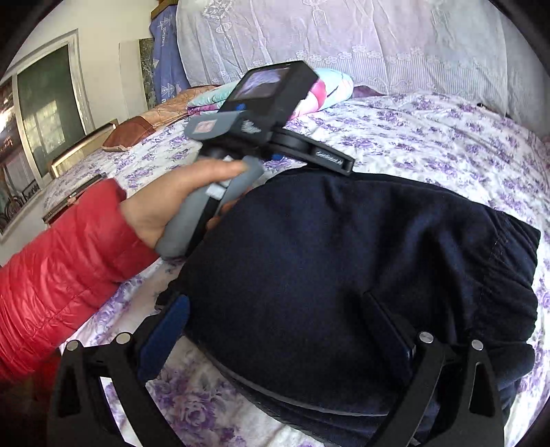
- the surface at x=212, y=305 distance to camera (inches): 4
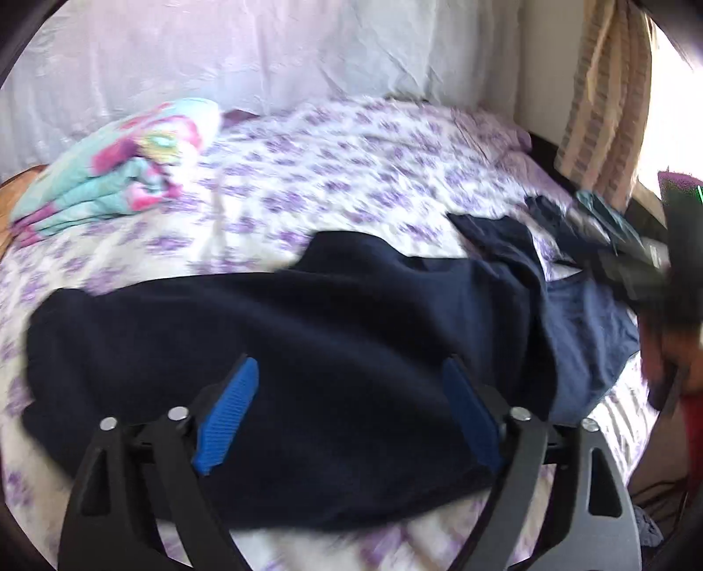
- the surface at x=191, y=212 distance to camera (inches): 12
